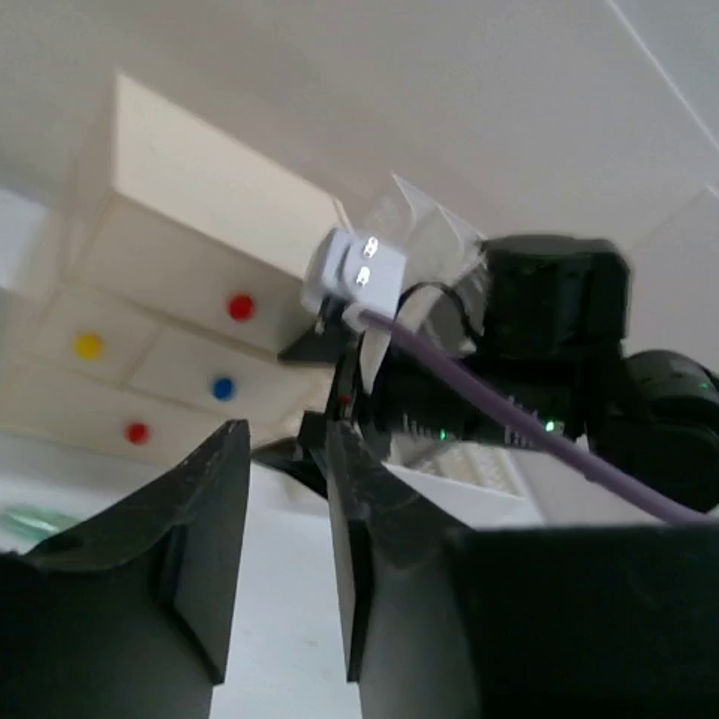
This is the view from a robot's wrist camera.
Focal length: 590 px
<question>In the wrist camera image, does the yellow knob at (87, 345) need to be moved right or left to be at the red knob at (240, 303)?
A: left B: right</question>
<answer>B</answer>
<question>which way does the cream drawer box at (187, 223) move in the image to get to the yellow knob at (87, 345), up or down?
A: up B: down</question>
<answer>B</answer>
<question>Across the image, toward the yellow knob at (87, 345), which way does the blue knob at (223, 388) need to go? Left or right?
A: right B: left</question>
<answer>B</answer>
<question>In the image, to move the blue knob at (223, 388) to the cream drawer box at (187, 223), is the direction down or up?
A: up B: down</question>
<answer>A</answer>
